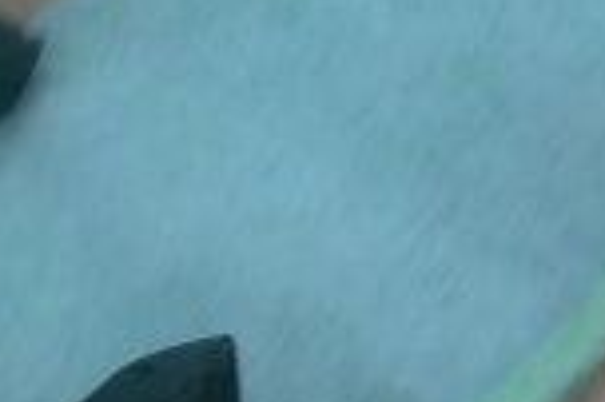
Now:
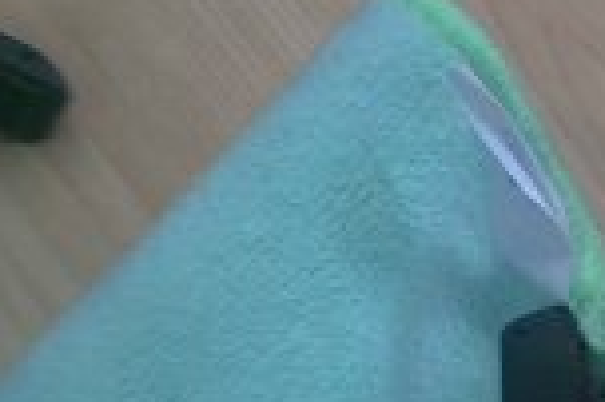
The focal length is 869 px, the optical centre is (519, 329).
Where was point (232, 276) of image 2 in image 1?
out of view
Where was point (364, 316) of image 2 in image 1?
out of view
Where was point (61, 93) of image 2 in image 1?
out of view
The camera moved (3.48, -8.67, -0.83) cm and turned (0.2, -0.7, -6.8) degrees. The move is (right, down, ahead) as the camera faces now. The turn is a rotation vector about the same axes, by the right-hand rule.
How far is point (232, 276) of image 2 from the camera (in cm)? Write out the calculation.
In image 1: out of view, so can't triangulate
Estimated depth ≈ 16.1 cm
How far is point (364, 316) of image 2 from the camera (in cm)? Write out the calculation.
In image 1: out of view, so can't triangulate
Estimated depth ≈ 15.8 cm
